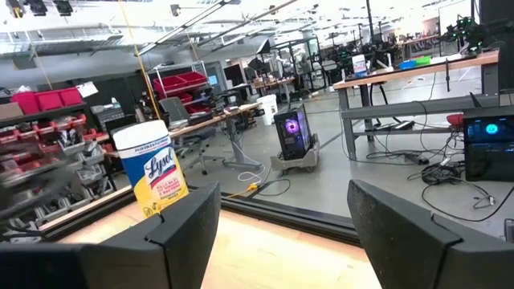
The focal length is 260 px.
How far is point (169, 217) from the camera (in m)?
0.07
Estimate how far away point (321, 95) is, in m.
4.92
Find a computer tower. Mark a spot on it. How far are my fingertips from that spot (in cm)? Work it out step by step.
Where the fingertips would meet: pixel (284, 190), depth ≈ 10.9 cm
Computer tower: pixel (291, 123), depth ≈ 250.7 cm
Ahead = object depth − fingertip depth = 250.7 − 10.9 = 239.8 cm
Right of the fingertips ≈ 30.8 cm
Down from the fingertips ≈ -23.9 cm
Distance = √(ahead² + right² + down²) = √(239.8² + 30.8² + (-23.9)²) = 242.9 cm
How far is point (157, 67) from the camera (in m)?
4.55
